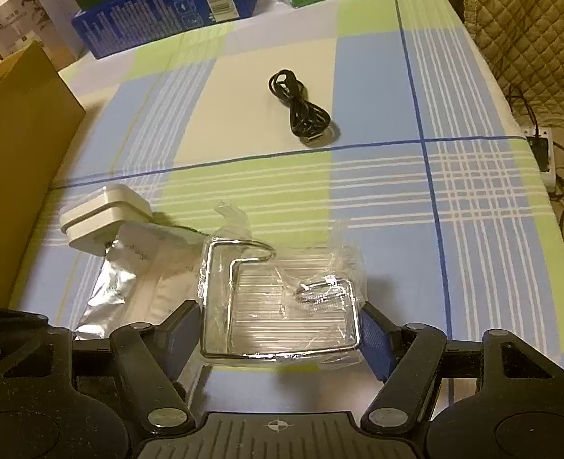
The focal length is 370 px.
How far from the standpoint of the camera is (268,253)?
0.152 metres

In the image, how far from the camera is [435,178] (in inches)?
10.33

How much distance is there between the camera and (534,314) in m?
0.192

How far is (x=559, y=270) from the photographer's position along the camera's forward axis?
0.200 meters

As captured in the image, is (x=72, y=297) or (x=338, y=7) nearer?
(x=72, y=297)

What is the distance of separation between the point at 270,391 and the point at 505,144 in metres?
0.256

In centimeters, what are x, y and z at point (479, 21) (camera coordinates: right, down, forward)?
(33.8, -34.9, 50.2)

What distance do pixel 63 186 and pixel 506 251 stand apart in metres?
0.433

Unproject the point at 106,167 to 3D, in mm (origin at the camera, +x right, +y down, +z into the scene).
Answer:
(-188, -65, 368)

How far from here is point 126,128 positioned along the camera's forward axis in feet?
1.295

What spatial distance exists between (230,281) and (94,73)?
0.526 metres

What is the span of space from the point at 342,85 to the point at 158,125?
197 millimetres

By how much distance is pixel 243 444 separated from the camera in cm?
5.2

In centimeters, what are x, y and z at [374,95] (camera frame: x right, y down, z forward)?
(8.5, -12.3, 32.3)

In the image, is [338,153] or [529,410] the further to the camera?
[338,153]

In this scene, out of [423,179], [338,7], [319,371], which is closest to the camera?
[319,371]

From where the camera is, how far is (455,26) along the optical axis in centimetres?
35.5

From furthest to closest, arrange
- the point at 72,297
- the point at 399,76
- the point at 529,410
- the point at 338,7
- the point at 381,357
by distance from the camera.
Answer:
1. the point at 338,7
2. the point at 399,76
3. the point at 72,297
4. the point at 381,357
5. the point at 529,410

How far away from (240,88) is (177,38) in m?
0.197

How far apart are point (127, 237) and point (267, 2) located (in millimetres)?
432

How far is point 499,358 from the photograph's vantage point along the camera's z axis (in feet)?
0.227

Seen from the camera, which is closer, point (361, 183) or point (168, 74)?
point (361, 183)

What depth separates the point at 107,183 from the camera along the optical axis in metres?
0.353
